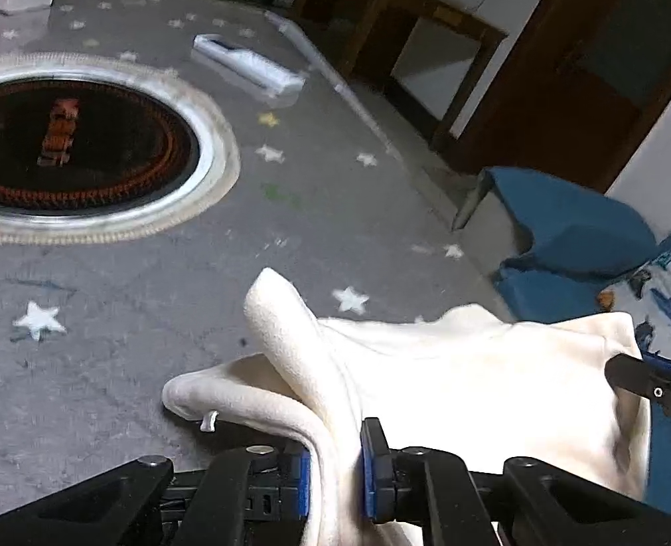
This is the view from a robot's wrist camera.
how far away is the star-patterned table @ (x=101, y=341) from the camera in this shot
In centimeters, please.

approx. 22.1 cm

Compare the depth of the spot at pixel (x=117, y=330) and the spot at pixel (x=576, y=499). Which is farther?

the spot at pixel (x=117, y=330)

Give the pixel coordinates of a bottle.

This image doesn't seem to have a bottle in it.

